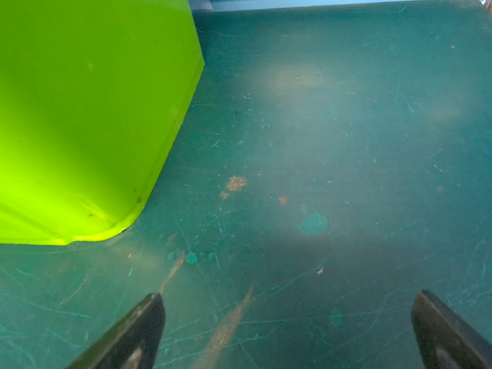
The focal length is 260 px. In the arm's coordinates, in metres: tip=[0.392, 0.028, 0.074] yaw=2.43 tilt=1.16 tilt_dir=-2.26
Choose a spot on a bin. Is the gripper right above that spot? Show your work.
Bin: pixel (33, 88)
Where the gripper would land: (283, 333)
Gap right in the picture ≈ -0.096 m
Gap up in the picture ≈ 0.067 m
Picture right, in the arm's axes = (cos(yaw), sin(yaw)) = (cos(2.43), sin(2.43)) = (-0.757, 0.653)
Picture up, in the arm's axes = (-sin(yaw), cos(yaw)) = (-0.653, -0.757)
Move = gap right × picture right + gap up × picture up = -0.096 × (-0.757, 0.653) + 0.067 × (-0.653, -0.757) = (0.029, -0.113) m
Target = tip + move = (0.392, 0.028) + (0.029, -0.113) = (0.421, -0.085) m
Distance to move = √(0.029² + (-0.113)²) = 0.117 m
Lined up (within 0.02 m)? 0.117 ≥ 0.02, so no
